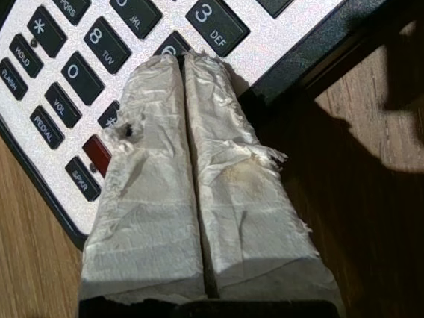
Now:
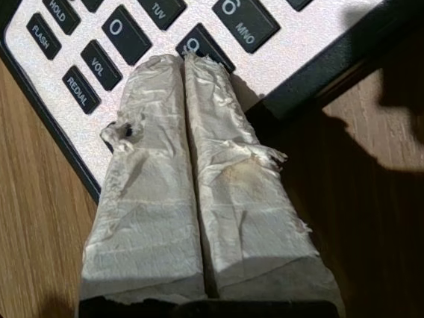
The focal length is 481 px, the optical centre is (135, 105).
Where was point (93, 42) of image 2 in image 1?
[55, 84]
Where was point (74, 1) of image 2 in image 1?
[36, 48]
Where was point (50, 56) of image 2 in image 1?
[18, 97]
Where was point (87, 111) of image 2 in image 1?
[53, 146]
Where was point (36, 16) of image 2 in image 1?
[5, 60]
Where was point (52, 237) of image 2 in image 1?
[33, 263]
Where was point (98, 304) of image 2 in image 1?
on the gripper
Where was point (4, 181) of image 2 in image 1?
out of view
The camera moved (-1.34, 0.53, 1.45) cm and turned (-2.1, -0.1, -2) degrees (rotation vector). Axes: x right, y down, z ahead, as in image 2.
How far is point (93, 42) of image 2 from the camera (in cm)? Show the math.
In image 1: (55, 84)
Lens distortion: small
Without the rotation = (55, 84) rotated by (2.1, 0.1, 2) degrees = (57, 64)
Parallax in x = 57 - 93 = -36 px
Pixels from centre = 57 - 135 = -78 px
Depth = (focal length × move right - pixels from centre × move ahead) / parallax = (481 × (-1.34) - (-78) × 1.45) / (-36) = (-644.54 - (-113.1)) / (-36) = -531.44 / (-36) = 14.8 cm
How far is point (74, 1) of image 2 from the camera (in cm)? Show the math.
In image 1: (36, 48)
Lens distortion: small
Without the rotation = (36, 48) rotated by (2.1, 0.1, 2) degrees = (39, 27)
Parallax in x = 39 - 74 = -35 px
Pixels from centre = 39 - 135 = -96 px
Depth = (focal length × move right - pixels from centre × move ahead) / parallax = (481 × (-1.34) - (-96) × 1.45) / (-35) = (-644.54 - (-139.2)) / (-35) = -505.34 / (-35) = 14.4 cm
